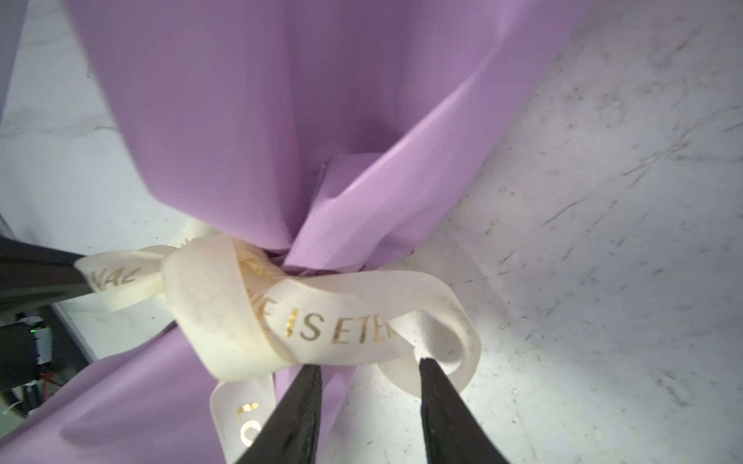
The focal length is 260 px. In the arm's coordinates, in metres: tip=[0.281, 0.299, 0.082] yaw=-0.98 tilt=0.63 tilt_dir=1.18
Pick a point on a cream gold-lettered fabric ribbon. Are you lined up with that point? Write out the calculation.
Cream gold-lettered fabric ribbon: at (261, 321)
Where the gripper would land if it went straight down: (366, 370)
Gap right in the image ≈ -0.027 m
Gap up in the image ≈ 0.021 m
Image right, in the arm's axes = (cos(yaw), sin(yaw)) = (cos(-0.98), sin(-0.98)) = (0.557, -0.830)
Image up, in the arm's axes = (-sin(yaw), cos(yaw)) = (0.830, 0.557)
Move = gap right * image right + gap up * image up = -0.027 * (0.557, -0.830) + 0.021 * (0.830, 0.557) = (0.002, 0.034) m
New position = tip + move = (0.281, 0.299) + (0.002, 0.034) = (0.283, 0.333) m
Length of the move = sqrt(0.002^2 + 0.034^2) = 0.034 m
Lined up (within 0.02 m)? 0.034 >= 0.02, so no
